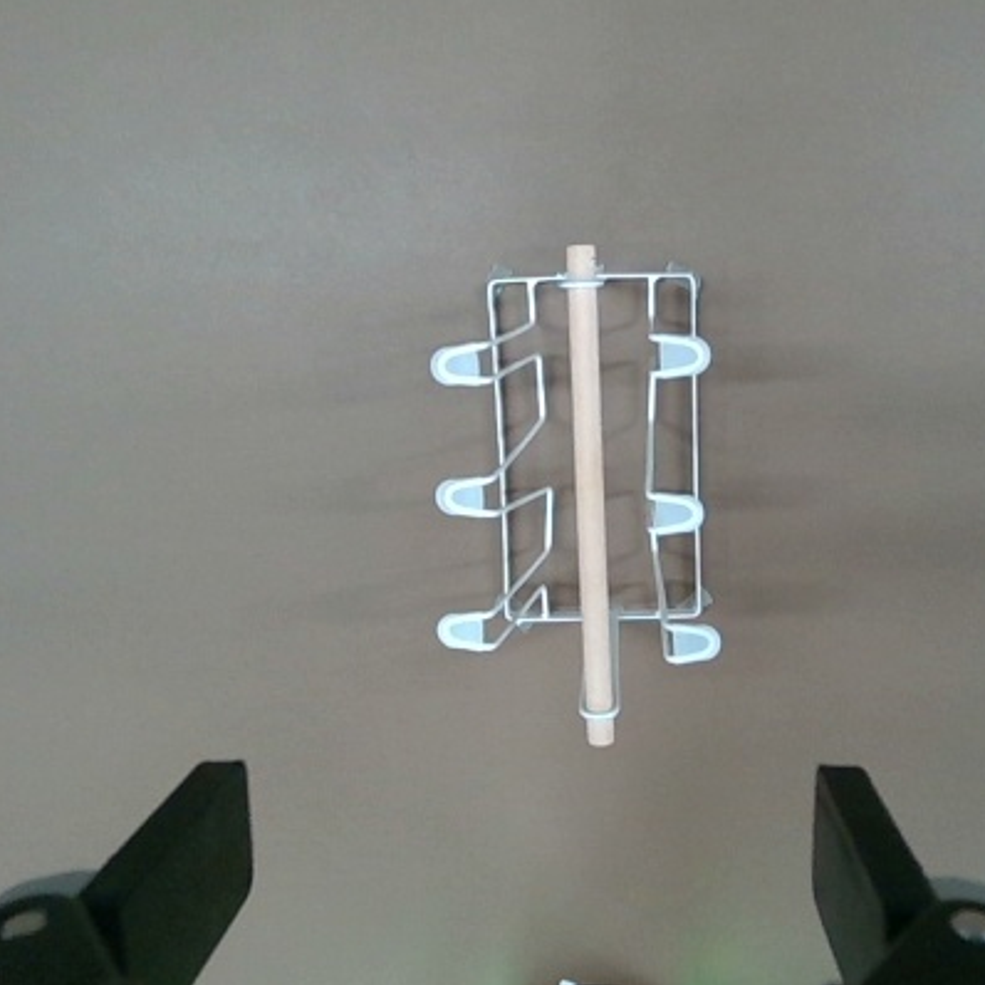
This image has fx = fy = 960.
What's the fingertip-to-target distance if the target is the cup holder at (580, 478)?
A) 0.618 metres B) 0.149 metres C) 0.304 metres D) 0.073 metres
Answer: C) 0.304 metres
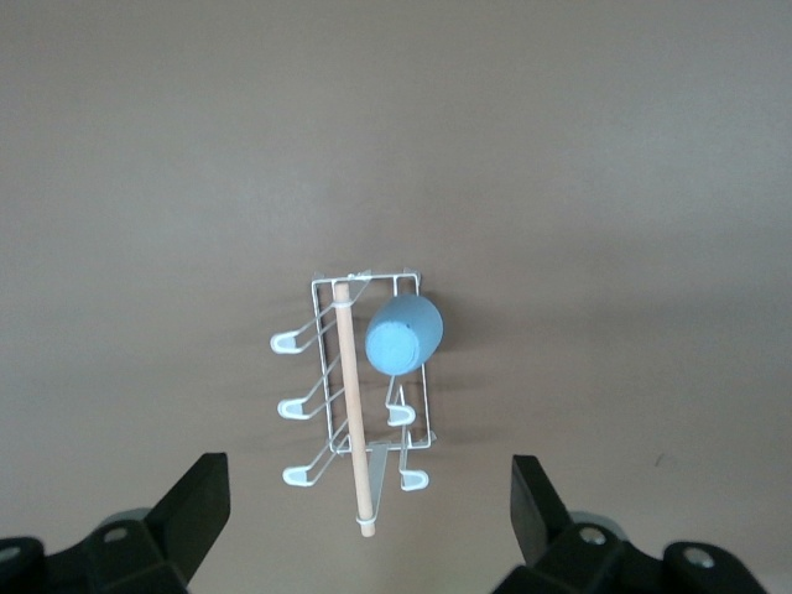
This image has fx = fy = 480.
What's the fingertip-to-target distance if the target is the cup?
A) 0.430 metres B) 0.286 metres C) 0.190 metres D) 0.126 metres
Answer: B) 0.286 metres
